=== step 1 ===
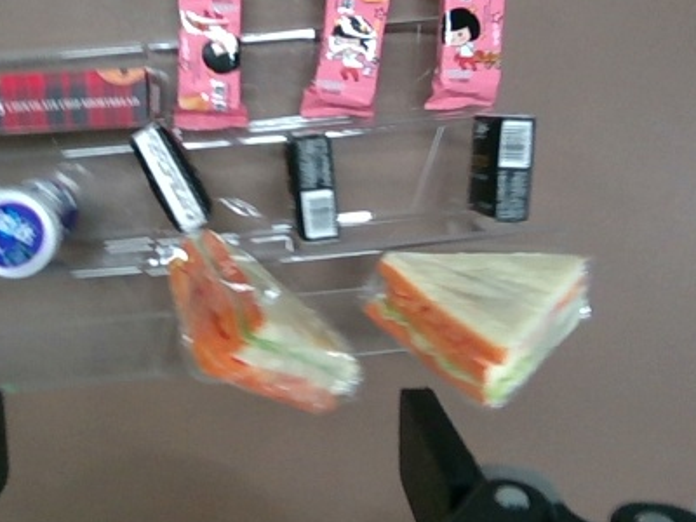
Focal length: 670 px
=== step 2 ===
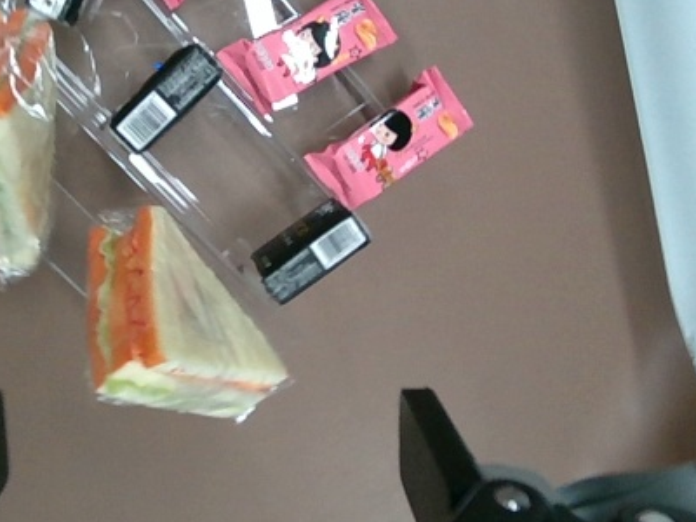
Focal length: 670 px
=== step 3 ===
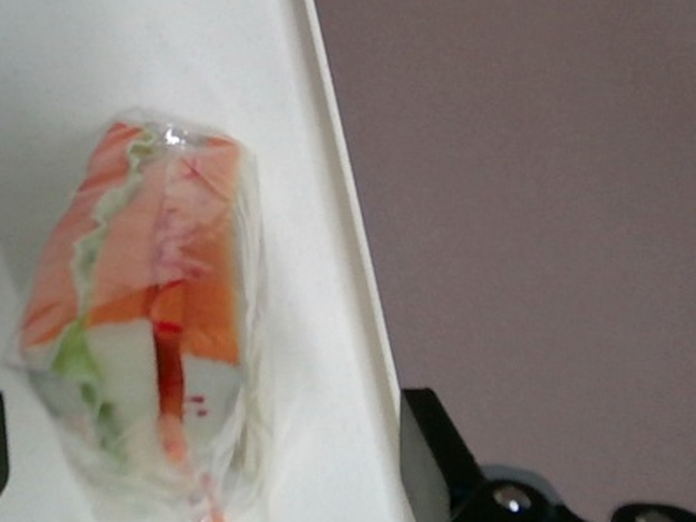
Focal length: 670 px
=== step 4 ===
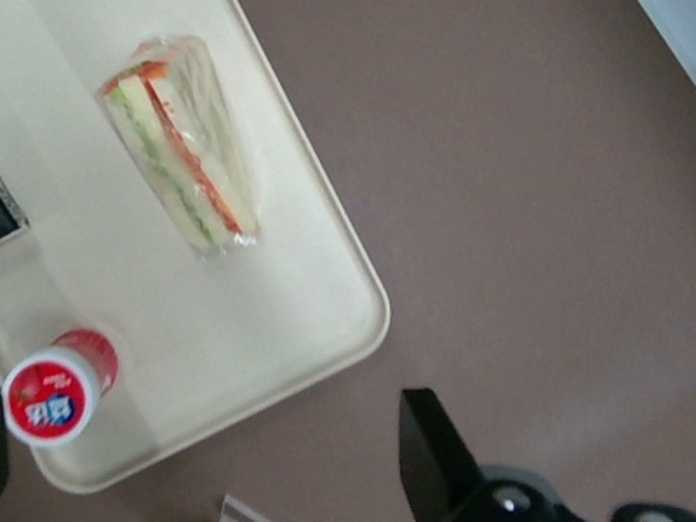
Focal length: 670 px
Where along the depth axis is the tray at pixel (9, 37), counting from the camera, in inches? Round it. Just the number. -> 19
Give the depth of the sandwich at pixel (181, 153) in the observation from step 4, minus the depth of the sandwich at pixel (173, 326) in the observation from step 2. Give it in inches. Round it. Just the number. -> 3
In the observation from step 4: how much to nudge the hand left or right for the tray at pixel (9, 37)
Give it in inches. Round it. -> 7 left
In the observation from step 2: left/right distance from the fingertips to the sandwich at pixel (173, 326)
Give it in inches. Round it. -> 1 left
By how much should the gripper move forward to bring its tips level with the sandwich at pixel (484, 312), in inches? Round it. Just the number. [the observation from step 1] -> 8
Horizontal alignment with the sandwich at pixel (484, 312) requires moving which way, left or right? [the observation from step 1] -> right
